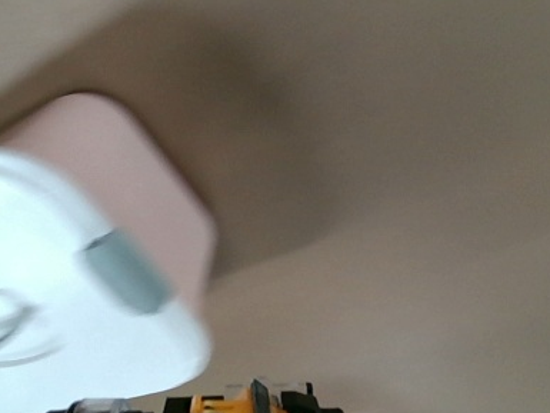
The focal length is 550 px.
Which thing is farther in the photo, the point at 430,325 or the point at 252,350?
the point at 252,350

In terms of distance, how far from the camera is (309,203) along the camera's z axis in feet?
1.597

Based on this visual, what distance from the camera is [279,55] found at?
407 mm

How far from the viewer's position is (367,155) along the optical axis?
448 millimetres

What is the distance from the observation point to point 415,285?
0.525 meters

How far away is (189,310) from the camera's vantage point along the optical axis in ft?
1.290

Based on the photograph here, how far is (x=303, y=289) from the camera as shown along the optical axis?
553 mm

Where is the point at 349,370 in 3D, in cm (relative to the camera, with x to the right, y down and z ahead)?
(8.3, 18.6, 62.3)

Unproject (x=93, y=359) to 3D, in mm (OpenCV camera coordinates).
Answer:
(-143, 121, 420)

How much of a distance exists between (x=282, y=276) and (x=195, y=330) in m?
0.171

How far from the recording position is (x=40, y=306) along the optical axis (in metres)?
0.388

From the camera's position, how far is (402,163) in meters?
0.448

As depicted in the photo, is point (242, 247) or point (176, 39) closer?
point (176, 39)

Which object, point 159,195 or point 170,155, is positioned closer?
point 159,195

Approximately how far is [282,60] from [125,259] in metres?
0.184

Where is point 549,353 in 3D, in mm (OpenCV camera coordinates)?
(266, 144, 553)

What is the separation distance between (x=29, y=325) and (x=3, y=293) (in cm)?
3.5

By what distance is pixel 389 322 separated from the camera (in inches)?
22.13

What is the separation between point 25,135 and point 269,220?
22.2cm

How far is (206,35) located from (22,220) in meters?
0.186

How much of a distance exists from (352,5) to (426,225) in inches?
7.78

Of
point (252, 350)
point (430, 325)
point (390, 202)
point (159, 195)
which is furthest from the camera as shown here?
point (252, 350)

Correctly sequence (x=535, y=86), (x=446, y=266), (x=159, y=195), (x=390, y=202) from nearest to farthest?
(x=535, y=86) < (x=159, y=195) < (x=390, y=202) < (x=446, y=266)
